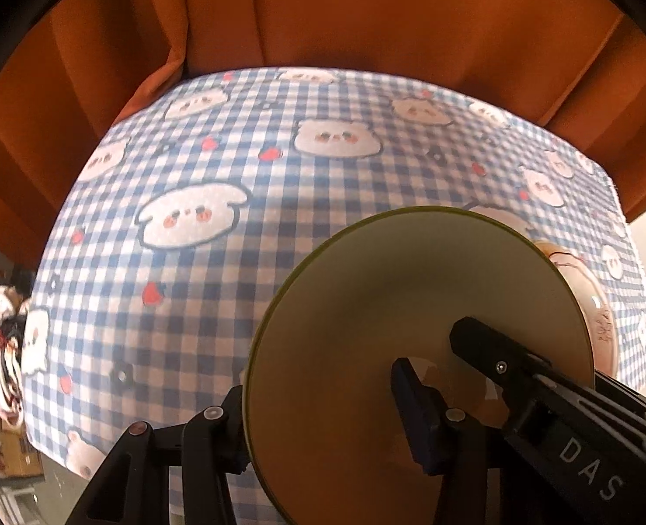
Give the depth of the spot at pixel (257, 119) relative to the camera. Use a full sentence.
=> The spot at pixel (257, 119) lies at roughly 302 mm from the camera.
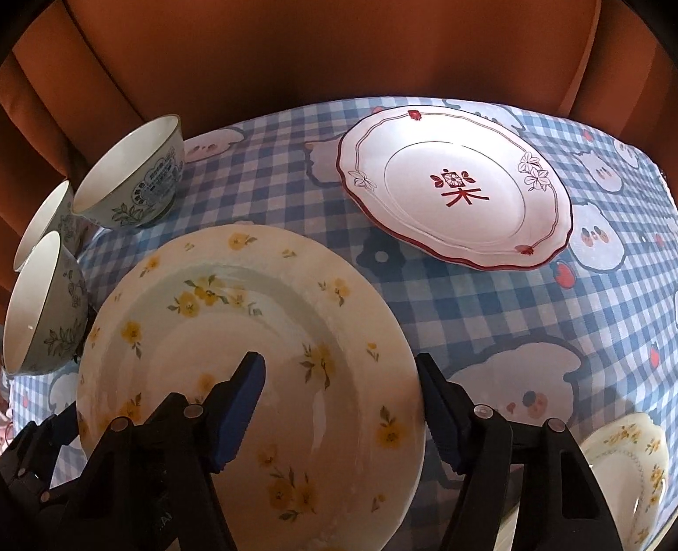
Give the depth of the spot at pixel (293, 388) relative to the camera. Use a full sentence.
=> The spot at pixel (293, 388) lies at roughly 120 mm from the camera.
